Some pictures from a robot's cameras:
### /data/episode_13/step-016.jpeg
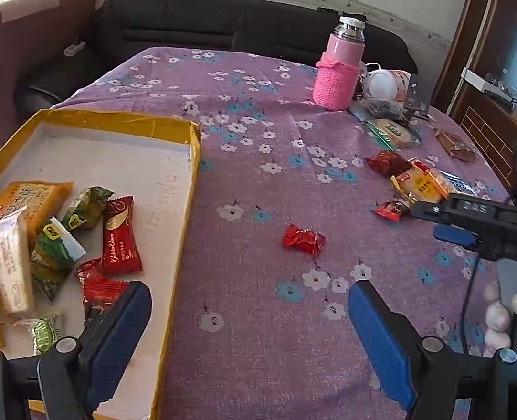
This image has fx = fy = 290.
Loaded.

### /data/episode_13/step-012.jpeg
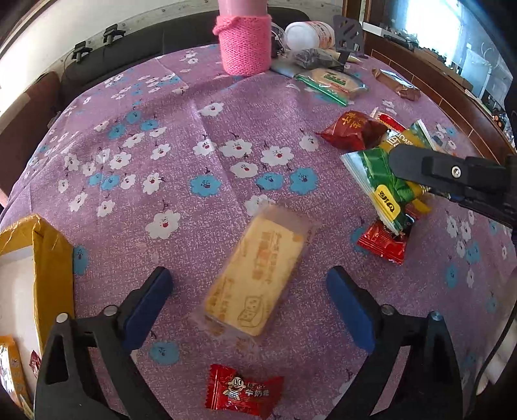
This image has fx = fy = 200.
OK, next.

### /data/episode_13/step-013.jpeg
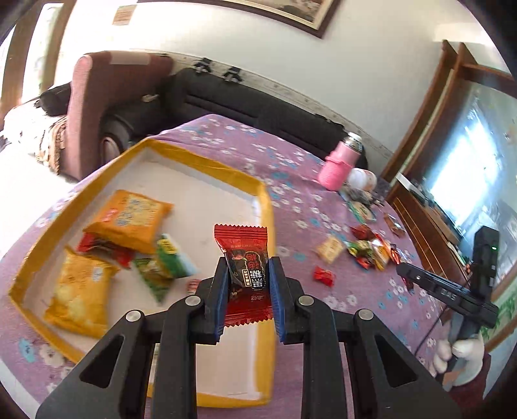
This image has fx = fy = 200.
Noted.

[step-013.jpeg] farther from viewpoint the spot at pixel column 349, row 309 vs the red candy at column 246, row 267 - The spot at pixel column 349, row 309.
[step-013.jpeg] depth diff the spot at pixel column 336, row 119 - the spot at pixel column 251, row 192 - 48.2 inches.
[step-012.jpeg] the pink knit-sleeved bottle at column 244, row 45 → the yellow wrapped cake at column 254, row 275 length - 11.1 inches.
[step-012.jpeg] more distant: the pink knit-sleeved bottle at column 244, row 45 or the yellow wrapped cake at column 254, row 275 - The pink knit-sleeved bottle.
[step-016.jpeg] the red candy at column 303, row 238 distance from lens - 10.9 inches.
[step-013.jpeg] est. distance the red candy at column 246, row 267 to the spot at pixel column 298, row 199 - 13.3 inches.
